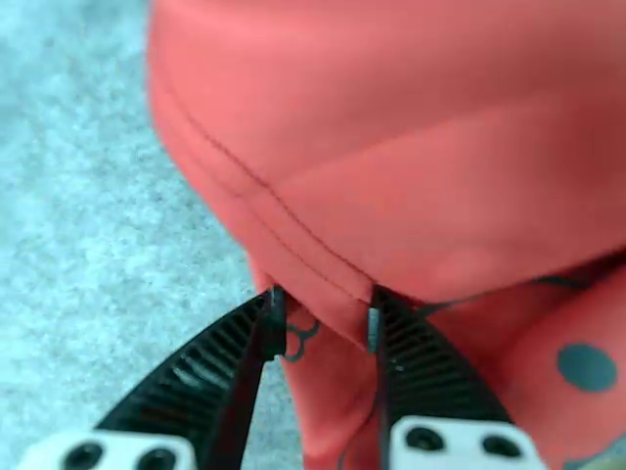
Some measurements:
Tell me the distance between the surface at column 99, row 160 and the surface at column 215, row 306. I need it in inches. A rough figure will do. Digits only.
2
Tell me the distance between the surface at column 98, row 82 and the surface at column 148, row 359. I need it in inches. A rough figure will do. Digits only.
3
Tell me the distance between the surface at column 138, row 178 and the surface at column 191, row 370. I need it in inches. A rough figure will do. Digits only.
2
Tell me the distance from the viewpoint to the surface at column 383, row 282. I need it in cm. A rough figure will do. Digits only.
13
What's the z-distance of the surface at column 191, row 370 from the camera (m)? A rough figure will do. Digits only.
0.09
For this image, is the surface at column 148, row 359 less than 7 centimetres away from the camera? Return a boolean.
false
